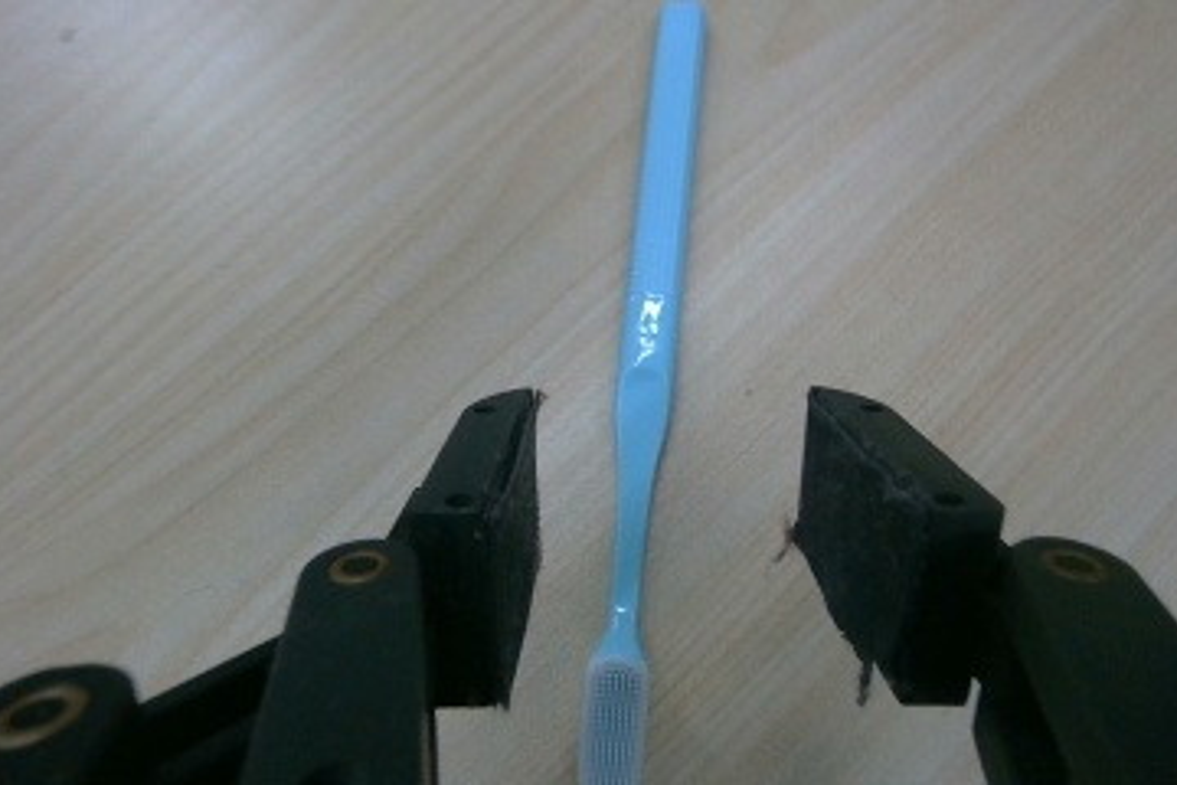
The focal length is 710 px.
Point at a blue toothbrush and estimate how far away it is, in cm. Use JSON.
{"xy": [642, 377], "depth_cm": 15.5}
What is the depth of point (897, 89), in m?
0.173
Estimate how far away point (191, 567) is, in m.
0.154
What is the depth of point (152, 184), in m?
0.184
